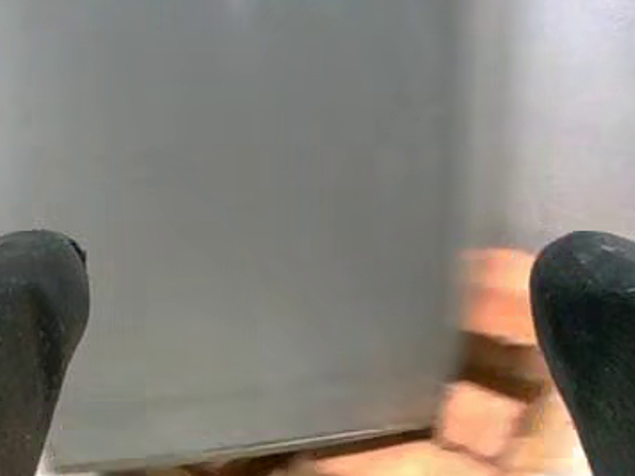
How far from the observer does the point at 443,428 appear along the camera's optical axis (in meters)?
0.795

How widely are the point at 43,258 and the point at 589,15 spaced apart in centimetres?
92.3

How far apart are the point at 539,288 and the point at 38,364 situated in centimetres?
6.8

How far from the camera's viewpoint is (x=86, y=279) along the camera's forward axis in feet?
0.336

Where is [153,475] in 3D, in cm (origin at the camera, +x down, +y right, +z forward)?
(33.0, -22.7, 99.4)

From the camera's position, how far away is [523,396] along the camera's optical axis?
3.086ft

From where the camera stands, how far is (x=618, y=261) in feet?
0.294

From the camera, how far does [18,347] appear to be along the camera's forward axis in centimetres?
7.5

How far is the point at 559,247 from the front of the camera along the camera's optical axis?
10.3 centimetres

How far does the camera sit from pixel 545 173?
1.012 meters

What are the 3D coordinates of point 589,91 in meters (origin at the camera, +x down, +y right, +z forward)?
(-0.185, 0.342, 0.935)

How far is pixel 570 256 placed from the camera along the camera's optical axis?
9.8cm

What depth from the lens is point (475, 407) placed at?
2.759ft

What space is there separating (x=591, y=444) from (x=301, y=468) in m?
0.764

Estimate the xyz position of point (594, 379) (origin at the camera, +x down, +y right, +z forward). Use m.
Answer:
(0.017, 0.033, 0.089)
